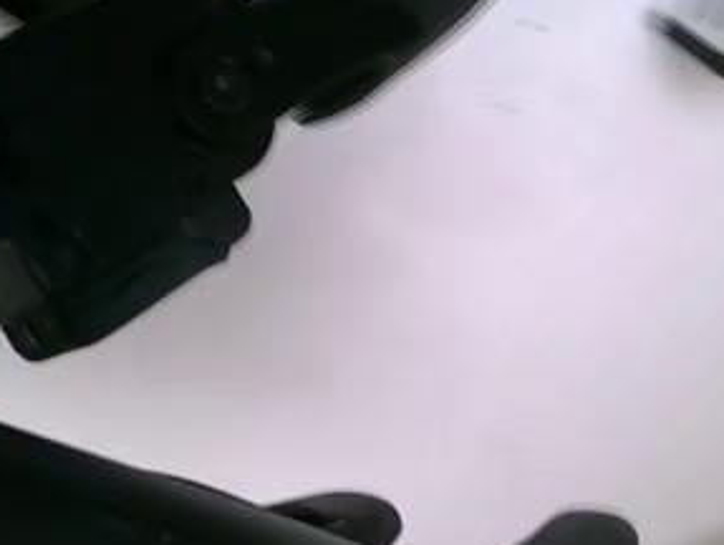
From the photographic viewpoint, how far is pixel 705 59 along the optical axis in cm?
35.4

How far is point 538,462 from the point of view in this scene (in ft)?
1.615

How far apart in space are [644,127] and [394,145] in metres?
0.103

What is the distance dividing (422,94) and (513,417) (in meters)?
0.191

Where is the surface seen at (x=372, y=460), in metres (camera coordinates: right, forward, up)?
(0.004, 0.430, -0.082)

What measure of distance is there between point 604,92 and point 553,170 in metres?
0.034

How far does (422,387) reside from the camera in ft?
1.371

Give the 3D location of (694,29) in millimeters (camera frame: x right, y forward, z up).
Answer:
(114, 345, 83)

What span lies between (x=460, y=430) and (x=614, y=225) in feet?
0.377

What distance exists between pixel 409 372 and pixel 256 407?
6.7cm

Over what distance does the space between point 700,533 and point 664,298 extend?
0.847 ft

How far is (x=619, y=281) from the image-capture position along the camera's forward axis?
430 mm

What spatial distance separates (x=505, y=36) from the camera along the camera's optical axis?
0.324m

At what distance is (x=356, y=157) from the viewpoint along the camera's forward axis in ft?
1.090

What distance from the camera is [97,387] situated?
34.3 centimetres

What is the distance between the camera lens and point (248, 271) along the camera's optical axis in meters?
0.342

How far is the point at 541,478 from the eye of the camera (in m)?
0.502

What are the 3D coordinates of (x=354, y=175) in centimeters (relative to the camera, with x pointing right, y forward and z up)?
(-0.3, 33.7, 3.2)
